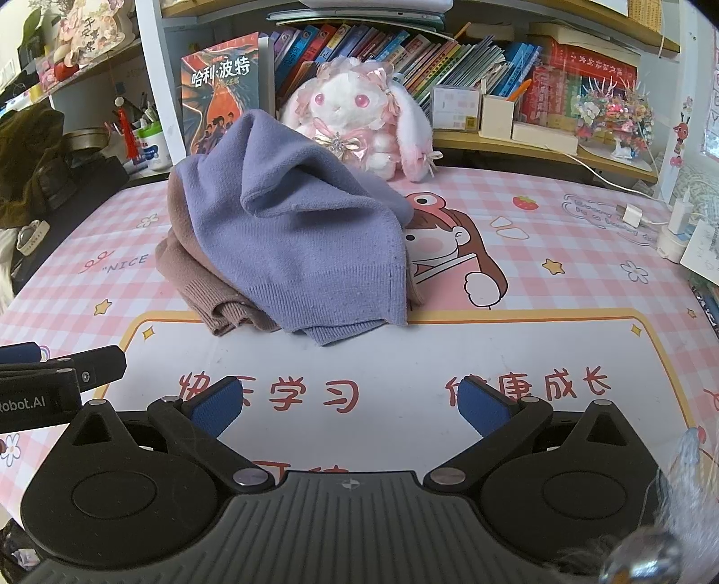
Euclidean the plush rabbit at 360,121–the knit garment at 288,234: 232 mm
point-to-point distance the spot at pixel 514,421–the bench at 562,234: 359 mm
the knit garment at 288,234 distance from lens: 258 mm
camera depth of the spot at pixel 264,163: 230 mm
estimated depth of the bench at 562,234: 339 mm
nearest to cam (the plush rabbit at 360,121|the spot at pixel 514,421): the spot at pixel 514,421
